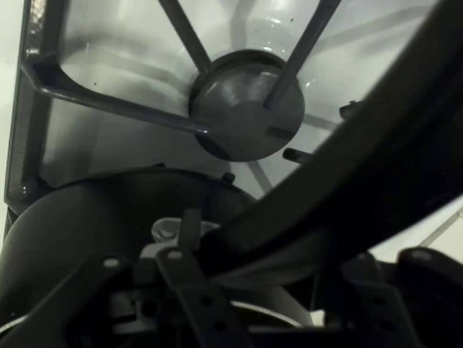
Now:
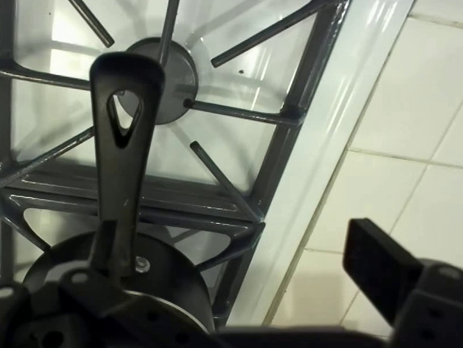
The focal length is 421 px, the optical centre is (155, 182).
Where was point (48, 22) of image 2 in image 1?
[111, 7]
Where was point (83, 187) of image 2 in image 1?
hidden
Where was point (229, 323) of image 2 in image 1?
out of view
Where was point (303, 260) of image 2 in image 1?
hidden
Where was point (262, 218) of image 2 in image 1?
hidden
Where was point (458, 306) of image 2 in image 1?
on the gripper
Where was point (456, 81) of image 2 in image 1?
out of view
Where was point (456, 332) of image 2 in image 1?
on the gripper
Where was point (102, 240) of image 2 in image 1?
on the gripper
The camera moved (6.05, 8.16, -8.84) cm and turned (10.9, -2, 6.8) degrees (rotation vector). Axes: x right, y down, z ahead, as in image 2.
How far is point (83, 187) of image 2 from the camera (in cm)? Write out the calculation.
Same point in image 1: hidden, so can't triangulate
Depth by eye ~ 38.6 cm
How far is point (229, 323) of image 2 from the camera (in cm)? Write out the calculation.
Same point in image 1: out of view, so can't triangulate
Depth by eye ~ 48.4 cm
